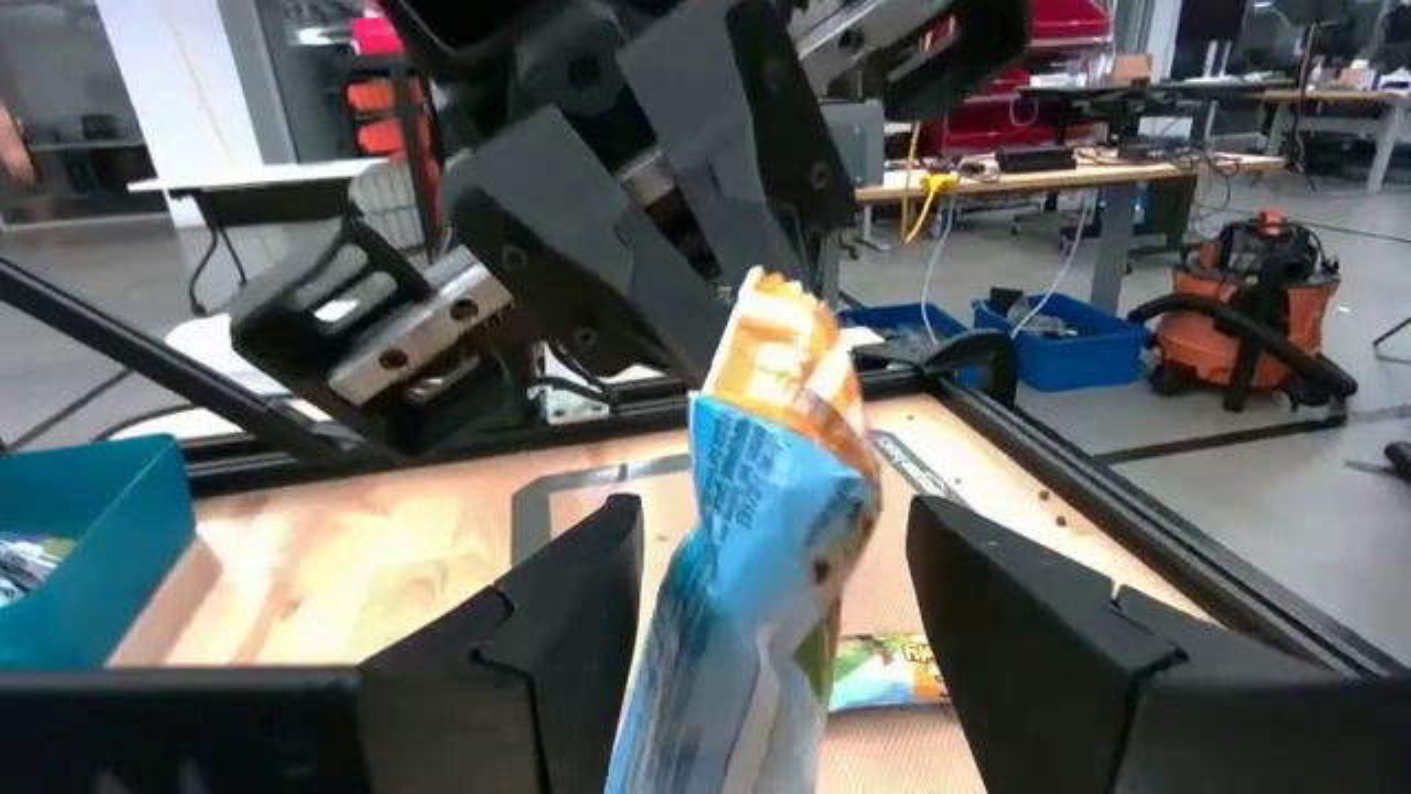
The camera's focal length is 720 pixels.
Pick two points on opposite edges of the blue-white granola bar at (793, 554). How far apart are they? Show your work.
Physical size ~ 2.1 cm
Opposite edges: (690, 531), (853, 568)
Size in the image = sqrt((853 - 690)**2 + (568 - 531)**2) = 167 px
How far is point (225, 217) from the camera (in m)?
3.77
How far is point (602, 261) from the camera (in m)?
0.12
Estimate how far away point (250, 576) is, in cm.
43.8
